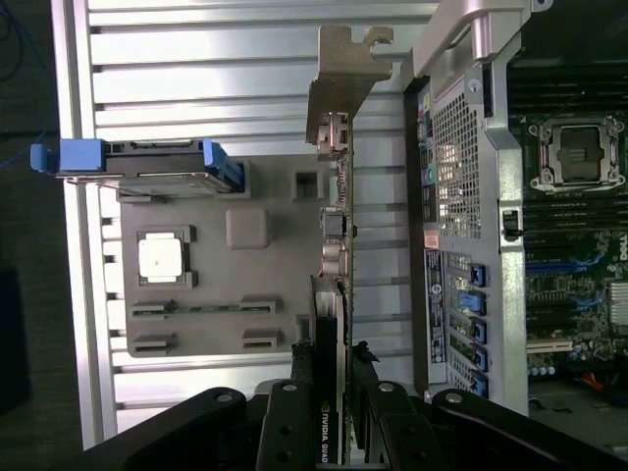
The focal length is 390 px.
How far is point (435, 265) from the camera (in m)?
0.402
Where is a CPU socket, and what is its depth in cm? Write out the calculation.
Pixel: (579, 147)
Edge pixels: (539, 156), (618, 153)
Apparent size = sqrt((618 - 539)**2 + (156 - 153)**2) = 79 px
Physical size ~ 8.5 cm
Depth = focal length * physical size / apparent size = 390 * 8.5 / 79 = 42.0 cm
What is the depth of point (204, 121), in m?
0.408
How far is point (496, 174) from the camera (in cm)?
25.0
